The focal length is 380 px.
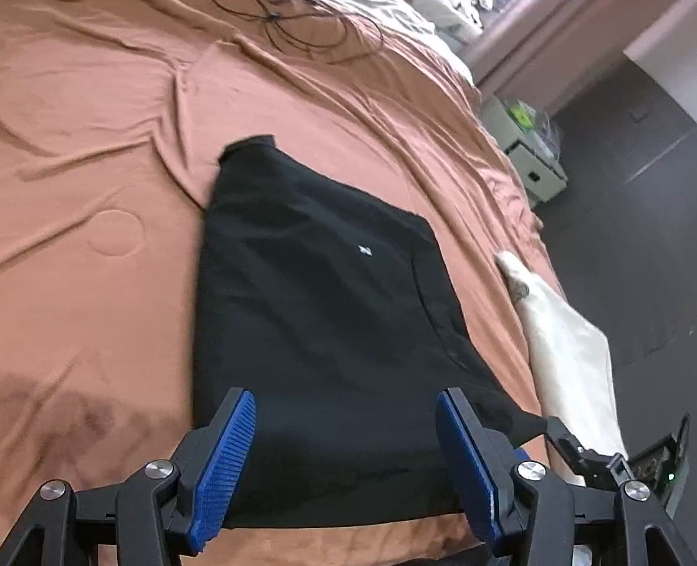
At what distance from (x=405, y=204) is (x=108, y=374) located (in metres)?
0.47

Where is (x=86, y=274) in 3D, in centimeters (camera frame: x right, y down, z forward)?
(-21.1, -0.8, 26.0)

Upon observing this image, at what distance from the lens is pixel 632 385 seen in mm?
1174

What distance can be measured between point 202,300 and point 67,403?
13.6 cm

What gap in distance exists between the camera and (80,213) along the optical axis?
279 mm

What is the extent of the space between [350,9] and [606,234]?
1365 mm

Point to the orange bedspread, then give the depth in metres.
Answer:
(28, 174), 0.259 metres

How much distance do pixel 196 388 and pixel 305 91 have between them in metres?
0.53

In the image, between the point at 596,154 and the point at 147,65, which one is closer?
the point at 147,65

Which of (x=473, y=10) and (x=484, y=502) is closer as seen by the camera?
(x=484, y=502)

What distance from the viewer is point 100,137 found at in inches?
12.96

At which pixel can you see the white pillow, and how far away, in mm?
(570, 354), 595 mm

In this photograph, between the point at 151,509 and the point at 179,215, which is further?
the point at 179,215

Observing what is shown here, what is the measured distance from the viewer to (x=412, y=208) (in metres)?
0.58

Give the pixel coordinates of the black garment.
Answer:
(327, 330)

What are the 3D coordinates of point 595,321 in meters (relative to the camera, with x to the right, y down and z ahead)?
(1.039, 0.155, 1.379)

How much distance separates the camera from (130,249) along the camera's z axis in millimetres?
295

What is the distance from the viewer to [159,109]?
401 mm

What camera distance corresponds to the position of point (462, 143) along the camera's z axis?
2.812 feet

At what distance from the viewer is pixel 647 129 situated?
1.26 metres
